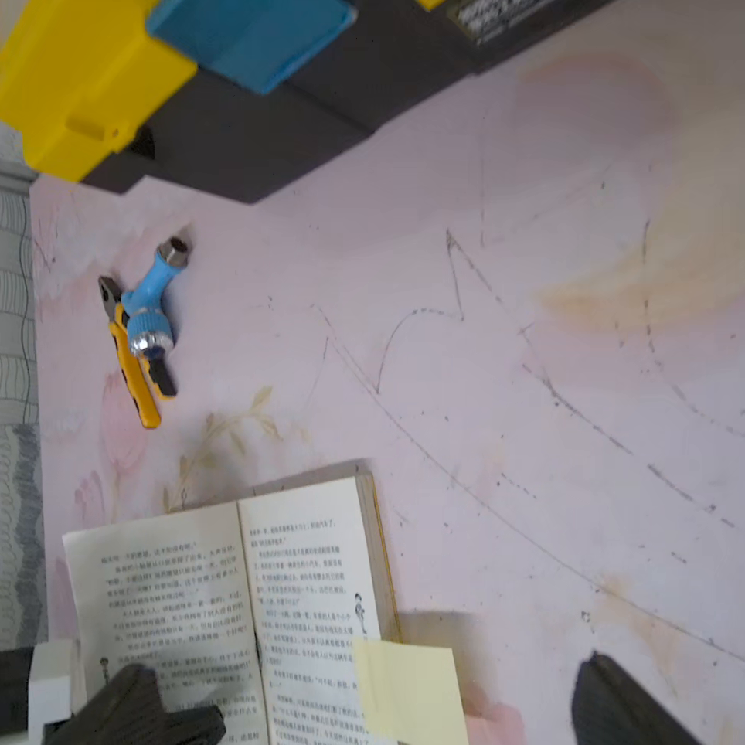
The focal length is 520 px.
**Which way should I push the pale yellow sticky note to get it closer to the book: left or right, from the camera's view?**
left

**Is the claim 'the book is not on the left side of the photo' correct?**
no

